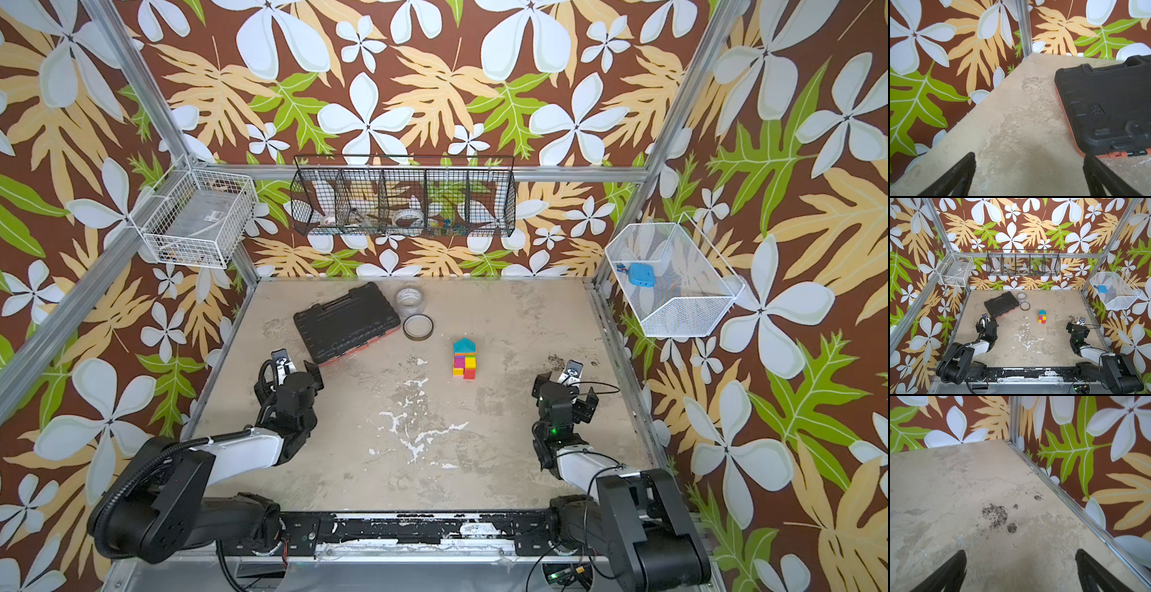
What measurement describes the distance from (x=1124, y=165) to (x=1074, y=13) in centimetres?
43.0

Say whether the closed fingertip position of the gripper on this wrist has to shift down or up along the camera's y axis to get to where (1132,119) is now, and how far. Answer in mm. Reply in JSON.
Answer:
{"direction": "up", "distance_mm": 22}

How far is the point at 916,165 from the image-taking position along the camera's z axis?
23.7 centimetres

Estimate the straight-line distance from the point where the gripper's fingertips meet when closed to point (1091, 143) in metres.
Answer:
0.10

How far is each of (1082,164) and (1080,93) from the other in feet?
0.37

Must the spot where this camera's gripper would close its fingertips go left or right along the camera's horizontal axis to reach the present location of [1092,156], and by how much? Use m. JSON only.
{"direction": "right", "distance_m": 0.050}

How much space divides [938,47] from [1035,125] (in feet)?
0.90

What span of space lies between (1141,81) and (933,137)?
478 millimetres

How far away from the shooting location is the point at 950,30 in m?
0.28

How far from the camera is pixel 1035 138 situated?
219 millimetres

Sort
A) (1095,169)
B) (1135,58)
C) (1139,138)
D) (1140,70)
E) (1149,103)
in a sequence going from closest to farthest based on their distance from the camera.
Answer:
(1095,169)
(1139,138)
(1149,103)
(1140,70)
(1135,58)

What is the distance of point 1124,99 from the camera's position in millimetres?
167

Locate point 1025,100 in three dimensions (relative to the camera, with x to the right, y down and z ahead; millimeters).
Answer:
(14, 6, 299)

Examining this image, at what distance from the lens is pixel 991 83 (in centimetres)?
42.2

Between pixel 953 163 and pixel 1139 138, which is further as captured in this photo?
pixel 953 163

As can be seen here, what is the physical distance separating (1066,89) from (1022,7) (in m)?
0.39

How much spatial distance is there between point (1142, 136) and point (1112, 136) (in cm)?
3.6

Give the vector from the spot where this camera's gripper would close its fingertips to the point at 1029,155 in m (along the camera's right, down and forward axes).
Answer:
(0.009, 0.047, 0.106)

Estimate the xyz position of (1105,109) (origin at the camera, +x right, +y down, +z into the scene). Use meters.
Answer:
(0.134, 0.018, 0.163)

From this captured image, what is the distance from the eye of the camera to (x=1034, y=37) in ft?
1.65

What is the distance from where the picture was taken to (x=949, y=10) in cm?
26.6

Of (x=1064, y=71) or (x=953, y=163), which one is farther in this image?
(x=1064, y=71)

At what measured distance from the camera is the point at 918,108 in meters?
0.27

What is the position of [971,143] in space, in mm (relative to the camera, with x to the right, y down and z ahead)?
(-101, 90, 242)

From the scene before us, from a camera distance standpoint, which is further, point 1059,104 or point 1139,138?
point 1059,104

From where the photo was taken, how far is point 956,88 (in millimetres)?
322

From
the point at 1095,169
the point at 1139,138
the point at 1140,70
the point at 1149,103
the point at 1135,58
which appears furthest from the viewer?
the point at 1135,58
